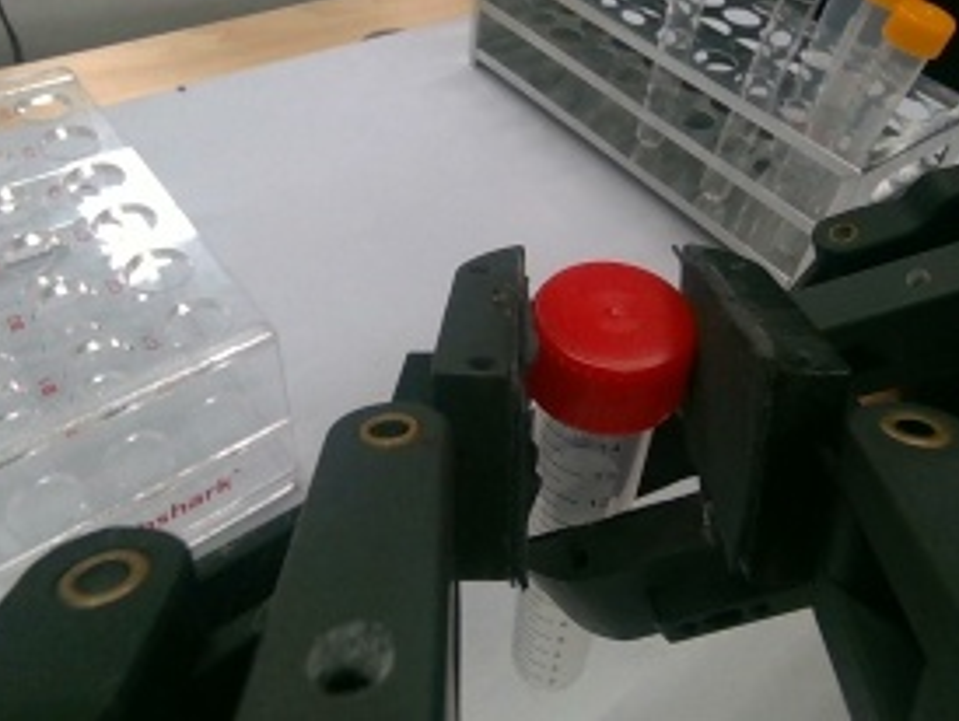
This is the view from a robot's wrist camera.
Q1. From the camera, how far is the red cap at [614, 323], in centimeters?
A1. roughly 9.9 centimeters

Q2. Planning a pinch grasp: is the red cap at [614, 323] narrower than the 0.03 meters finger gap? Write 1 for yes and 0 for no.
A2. 1

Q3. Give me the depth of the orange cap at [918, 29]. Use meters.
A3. roughly 0.254 meters

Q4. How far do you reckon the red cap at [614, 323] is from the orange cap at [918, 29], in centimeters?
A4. roughly 21.8 centimeters

